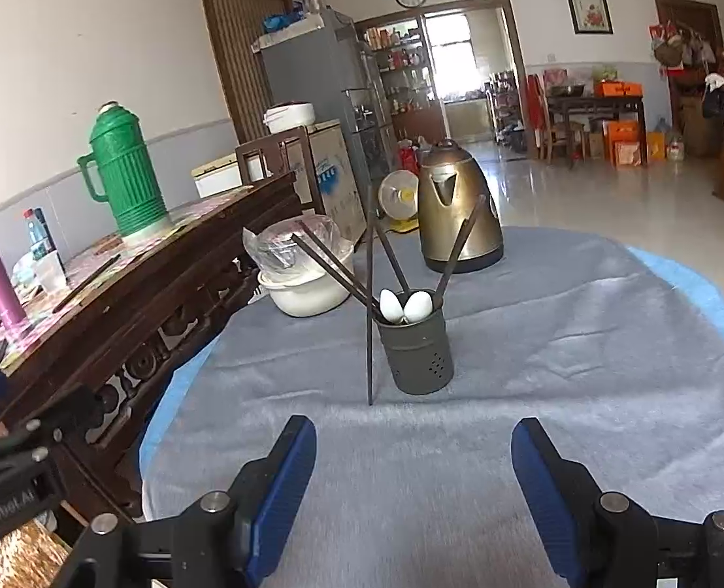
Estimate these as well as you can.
Query: what depth is the point at (657, 362) at
Result: 0.37 m
Query: i need the depth for the point at (532, 204)
Result: 2.75 m
Query: The point at (532, 204) and the point at (620, 193): distance?
Result: 0.75 m
